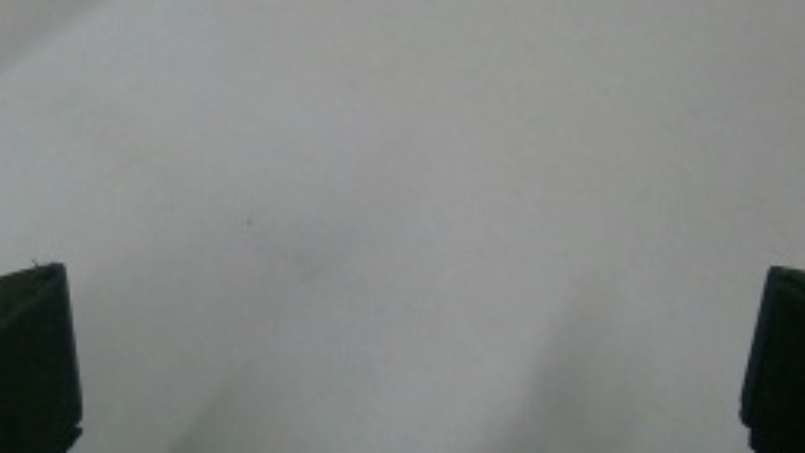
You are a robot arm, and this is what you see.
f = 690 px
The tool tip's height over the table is 0.023 meters.
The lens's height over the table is 0.116 meters.
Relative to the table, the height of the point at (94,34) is 0.000 meters.
